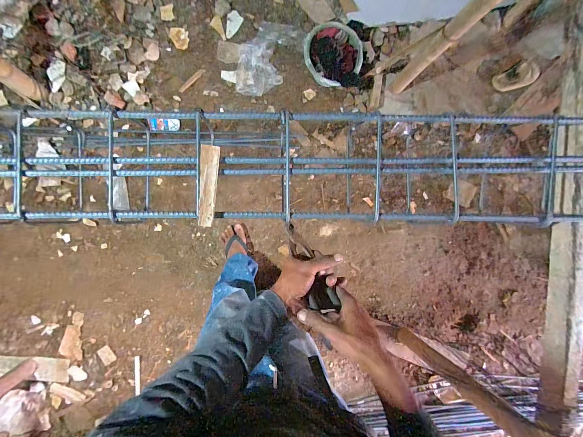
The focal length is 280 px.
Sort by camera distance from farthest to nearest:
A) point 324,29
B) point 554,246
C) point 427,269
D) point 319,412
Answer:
1. point 427,269
2. point 324,29
3. point 554,246
4. point 319,412

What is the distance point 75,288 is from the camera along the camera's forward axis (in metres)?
1.204

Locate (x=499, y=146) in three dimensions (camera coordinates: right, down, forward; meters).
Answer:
(1.011, -0.348, 1.366)

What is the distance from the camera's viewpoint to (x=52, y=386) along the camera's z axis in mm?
1190

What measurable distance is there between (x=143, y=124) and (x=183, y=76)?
0.937ft

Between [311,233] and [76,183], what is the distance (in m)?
1.051

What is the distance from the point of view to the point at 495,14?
134.3cm

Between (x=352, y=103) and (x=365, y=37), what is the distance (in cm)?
33.1

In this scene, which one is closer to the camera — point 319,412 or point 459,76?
point 319,412

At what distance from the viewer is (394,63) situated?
1.249 m

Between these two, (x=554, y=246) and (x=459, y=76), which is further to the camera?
(x=459, y=76)

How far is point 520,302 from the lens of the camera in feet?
4.393

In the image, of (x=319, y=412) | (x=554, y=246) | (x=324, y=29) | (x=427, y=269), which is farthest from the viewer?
(x=427, y=269)

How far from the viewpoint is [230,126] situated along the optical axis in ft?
4.226

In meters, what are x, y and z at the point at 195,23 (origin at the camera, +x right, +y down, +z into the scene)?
(-0.443, -0.896, 1.292)

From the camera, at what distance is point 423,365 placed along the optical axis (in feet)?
3.957

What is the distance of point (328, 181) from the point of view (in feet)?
4.254

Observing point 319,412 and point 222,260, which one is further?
point 222,260

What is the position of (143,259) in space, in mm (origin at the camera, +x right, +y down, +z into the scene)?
(-649, 179, 1231)

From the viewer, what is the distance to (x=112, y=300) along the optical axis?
1217 millimetres

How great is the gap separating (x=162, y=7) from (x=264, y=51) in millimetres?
493

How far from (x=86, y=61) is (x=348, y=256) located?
1.454m

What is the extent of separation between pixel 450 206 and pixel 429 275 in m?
0.341
